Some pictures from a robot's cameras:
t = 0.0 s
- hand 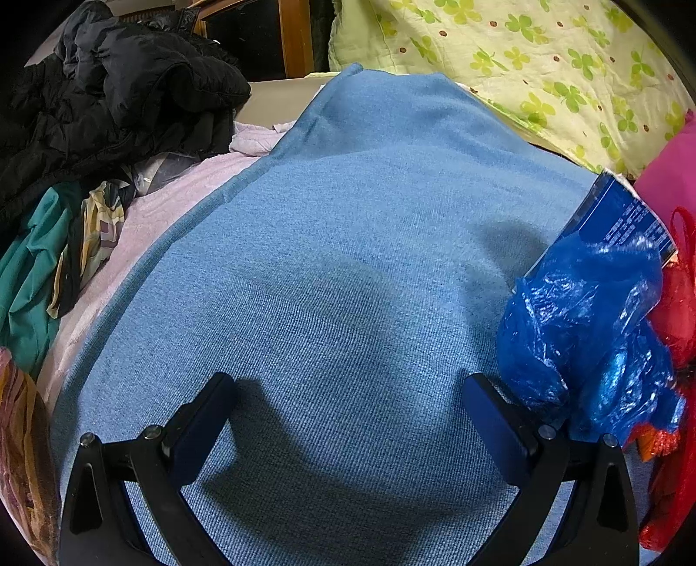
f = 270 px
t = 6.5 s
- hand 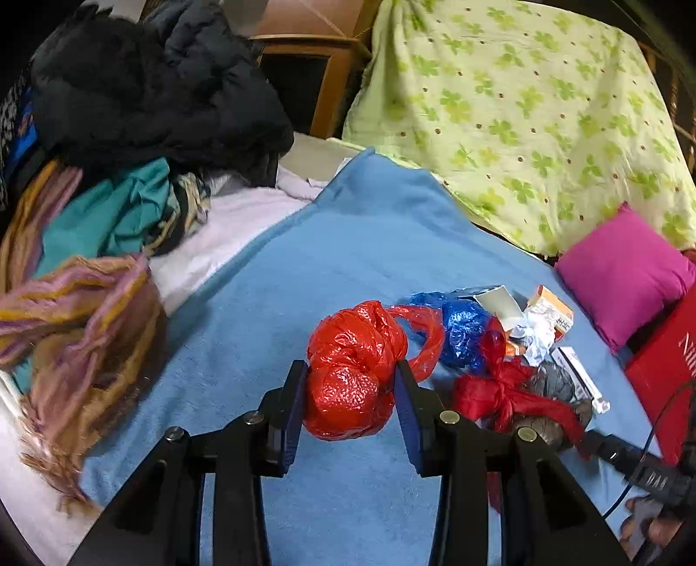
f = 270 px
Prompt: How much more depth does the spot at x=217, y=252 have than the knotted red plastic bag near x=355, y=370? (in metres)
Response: Roughly 0.191 m farther from the camera.

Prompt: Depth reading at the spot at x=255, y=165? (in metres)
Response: Its depth is about 0.472 m.

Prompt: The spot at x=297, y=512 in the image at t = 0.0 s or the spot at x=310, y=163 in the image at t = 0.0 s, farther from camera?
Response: The spot at x=310, y=163 in the image at t = 0.0 s is further away.

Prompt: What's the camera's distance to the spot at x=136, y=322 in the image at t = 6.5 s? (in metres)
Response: About 0.167 m.

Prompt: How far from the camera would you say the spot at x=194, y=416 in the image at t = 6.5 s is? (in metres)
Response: The camera is 0.159 m from the spot at x=194, y=416 in the image at t = 6.5 s.

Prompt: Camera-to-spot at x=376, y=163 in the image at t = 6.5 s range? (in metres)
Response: Approximately 0.573 m.

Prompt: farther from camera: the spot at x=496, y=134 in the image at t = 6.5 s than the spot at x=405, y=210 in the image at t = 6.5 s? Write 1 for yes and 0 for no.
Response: 1

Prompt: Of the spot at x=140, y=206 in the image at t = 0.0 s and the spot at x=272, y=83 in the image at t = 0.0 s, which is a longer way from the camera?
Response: It would be the spot at x=272, y=83 in the image at t = 0.0 s.

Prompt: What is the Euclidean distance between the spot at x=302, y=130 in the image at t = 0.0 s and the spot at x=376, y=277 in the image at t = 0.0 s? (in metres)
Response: Around 0.271 m.

